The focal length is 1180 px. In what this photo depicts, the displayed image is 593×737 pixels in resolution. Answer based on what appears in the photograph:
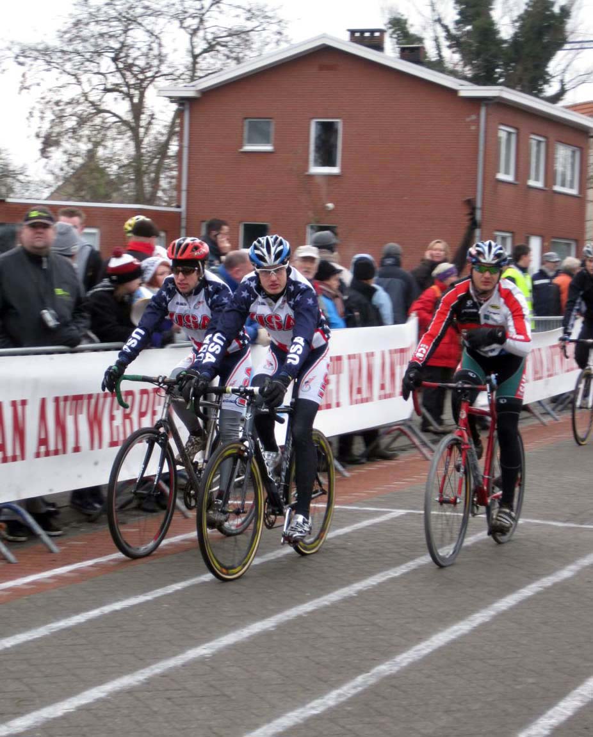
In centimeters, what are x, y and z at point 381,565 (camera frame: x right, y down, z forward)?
(52, 122, 727)

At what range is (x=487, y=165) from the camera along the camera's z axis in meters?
33.8

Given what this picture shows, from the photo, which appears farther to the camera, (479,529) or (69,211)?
(69,211)

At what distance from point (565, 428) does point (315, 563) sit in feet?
26.9

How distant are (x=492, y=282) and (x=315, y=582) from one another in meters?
2.18

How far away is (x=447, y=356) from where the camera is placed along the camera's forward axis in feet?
43.3

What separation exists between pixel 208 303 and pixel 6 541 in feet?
6.72

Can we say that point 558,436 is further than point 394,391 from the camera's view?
Yes

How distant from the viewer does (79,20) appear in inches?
1623

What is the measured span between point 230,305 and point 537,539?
2.77 m

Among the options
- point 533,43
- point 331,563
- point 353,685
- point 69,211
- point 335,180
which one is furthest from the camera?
point 533,43

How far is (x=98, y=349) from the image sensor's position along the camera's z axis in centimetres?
842

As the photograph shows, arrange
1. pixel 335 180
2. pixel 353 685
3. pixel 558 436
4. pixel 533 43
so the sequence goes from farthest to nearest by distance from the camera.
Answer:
pixel 533 43 > pixel 335 180 > pixel 558 436 > pixel 353 685

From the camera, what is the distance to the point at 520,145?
35.8 m

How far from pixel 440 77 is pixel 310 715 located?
31026 millimetres

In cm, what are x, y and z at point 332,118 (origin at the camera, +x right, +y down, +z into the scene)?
(108, -742, 3503)

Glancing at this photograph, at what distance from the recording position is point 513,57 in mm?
47531

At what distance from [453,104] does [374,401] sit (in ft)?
79.0

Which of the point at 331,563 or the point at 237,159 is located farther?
the point at 237,159

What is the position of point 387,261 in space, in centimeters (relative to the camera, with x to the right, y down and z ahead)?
(108, -126, 1388)

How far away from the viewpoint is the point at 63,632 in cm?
575

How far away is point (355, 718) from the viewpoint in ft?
15.2

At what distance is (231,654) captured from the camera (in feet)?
17.8
